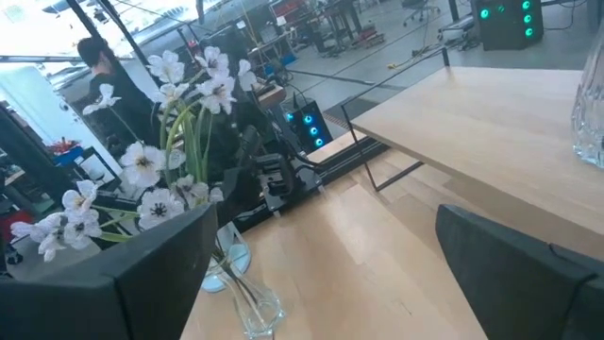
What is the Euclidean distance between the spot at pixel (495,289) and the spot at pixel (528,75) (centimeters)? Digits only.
38.9
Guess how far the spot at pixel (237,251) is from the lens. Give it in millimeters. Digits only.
563
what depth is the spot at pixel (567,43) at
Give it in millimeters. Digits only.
2361
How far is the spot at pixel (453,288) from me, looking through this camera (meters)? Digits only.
0.341
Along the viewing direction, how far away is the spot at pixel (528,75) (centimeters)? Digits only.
36.2
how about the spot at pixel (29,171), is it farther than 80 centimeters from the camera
no
